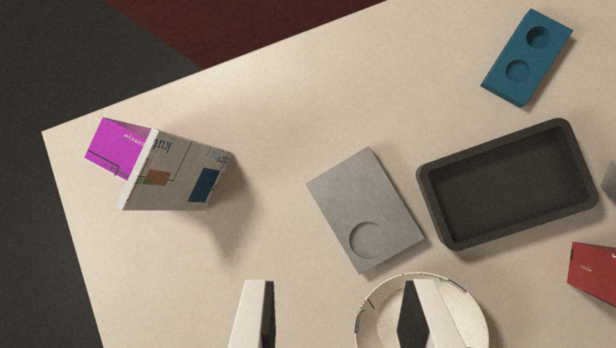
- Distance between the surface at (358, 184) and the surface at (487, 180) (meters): 0.13
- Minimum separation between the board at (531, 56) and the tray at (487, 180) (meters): 0.02
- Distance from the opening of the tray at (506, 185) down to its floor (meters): 0.02
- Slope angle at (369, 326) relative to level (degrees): 54
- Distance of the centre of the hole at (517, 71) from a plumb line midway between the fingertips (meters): 0.21
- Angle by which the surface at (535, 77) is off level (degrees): 0
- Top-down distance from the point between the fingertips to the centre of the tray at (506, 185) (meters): 0.15
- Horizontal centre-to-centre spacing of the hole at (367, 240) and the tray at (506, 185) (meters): 0.14
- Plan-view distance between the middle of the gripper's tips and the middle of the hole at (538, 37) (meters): 0.25
